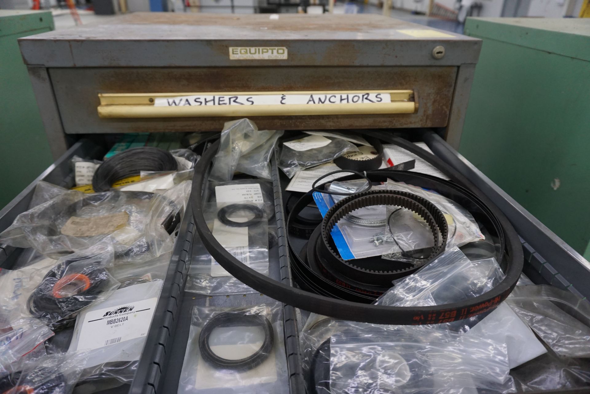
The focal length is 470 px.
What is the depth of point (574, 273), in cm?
53.3
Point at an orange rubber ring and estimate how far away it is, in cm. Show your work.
Position in the image: (69, 280)
Endpoints: (53, 288), (89, 277)
Size in pixels = √((89 − 53)² + (288 − 277)²) = 38 px
Physical size ≈ 4.6 cm
Distance from the camera = focal length × physical size ÷ size in pixels = 470 × 4.6 ÷ 38 = 56.9 cm
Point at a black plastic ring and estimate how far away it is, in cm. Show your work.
Position in the image: (240, 322)
Endpoints: (199, 345), (273, 336)
Size in pixels = √((273 − 199)² + (345 − 336)²) = 75 px
Physical size ≈ 8.7 cm
Distance from the camera = focal length × physical size ÷ size in pixels = 470 × 8.7 ÷ 75 = 54.5 cm
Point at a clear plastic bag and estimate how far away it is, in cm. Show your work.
Position in the image: (445, 285)
Endpoints: (375, 303), (503, 273)
Size in pixels = √((503 − 375)² + (303 − 273)²) = 131 px
Physical size ≈ 15.9 cm
Distance from the camera = focal length × physical size ÷ size in pixels = 470 × 15.9 ÷ 131 = 57.0 cm
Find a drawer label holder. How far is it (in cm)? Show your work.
Position in the image: (256, 104)
Endpoints: (98, 109), (416, 102)
Size in pixels = √((416 − 98)² + (109 − 102)²) = 318 px
Physical size ≈ 53.5 cm
Distance from the camera = focal length × physical size ÷ size in pixels = 470 × 53.5 ÷ 318 = 79.1 cm
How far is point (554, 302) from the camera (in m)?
0.56
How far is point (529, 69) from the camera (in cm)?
104.8
